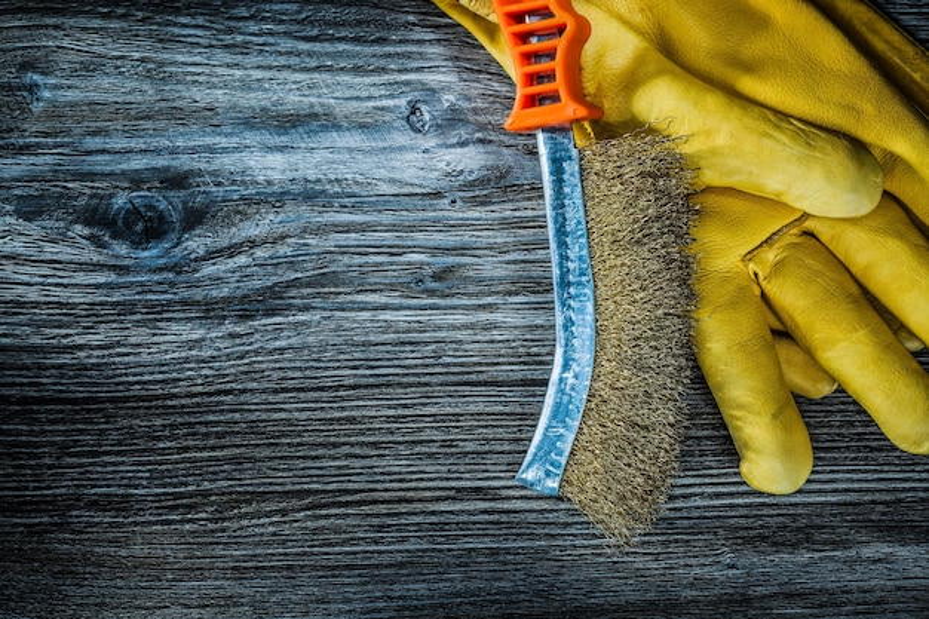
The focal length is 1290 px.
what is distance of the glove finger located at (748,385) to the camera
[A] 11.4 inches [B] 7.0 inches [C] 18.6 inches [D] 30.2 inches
C
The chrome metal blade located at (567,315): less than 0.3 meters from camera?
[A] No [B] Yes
A
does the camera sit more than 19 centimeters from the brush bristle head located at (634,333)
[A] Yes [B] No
A
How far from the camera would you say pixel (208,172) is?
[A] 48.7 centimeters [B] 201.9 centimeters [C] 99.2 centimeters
A
